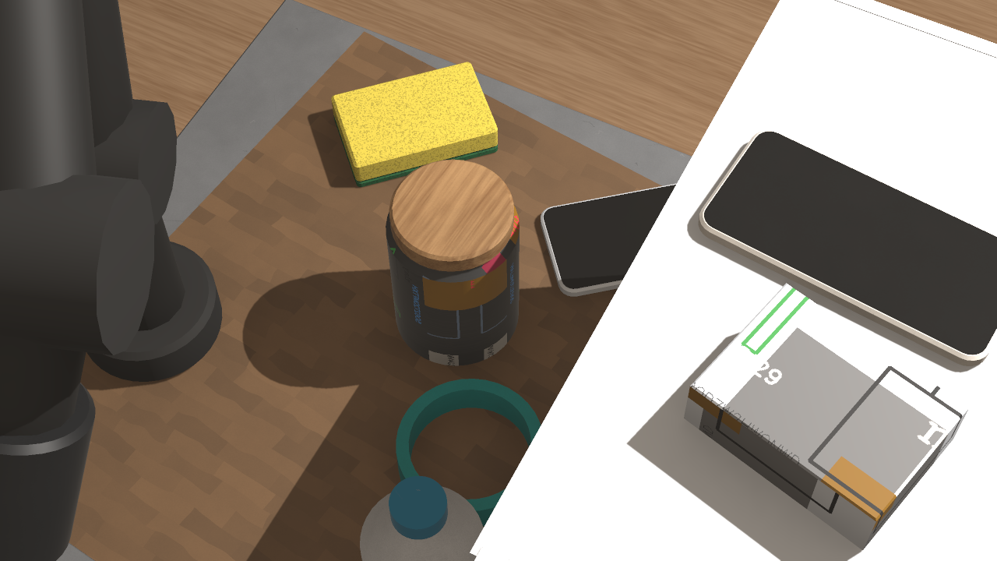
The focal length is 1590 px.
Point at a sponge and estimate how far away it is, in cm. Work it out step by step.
Pixel: (414, 123)
Edges: (341, 142), (488, 104)
Size in the image = √((488 − 341)² + (142 − 104)²) = 152 px
Real size ≈ 10.7 cm
Distance from the camera = focal length × real size / size in the image = 1590 × 10.7 / 152 = 111.9 cm
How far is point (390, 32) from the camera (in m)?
2.273
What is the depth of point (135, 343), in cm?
101.1
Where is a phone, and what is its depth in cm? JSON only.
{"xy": [860, 245], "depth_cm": 73.5}
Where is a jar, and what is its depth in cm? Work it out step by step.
Pixel: (454, 262)
Edges: (389, 262), (519, 262)
Size in the image = 519 − 389 = 130 px
Real size ≈ 7.9 cm
Distance from the camera = focal length × real size / size in the image = 1590 × 7.9 / 130 = 96.6 cm
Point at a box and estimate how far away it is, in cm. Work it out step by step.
Pixel: (824, 414)
Edges: (730, 342), (918, 481)
Size in the image = √((918 − 730)² + (481 − 342)²) = 234 px
Real size ≈ 9.6 cm
Distance from the camera = focal length × real size / size in the image = 1590 × 9.6 / 234 = 65.2 cm
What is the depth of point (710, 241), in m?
0.746
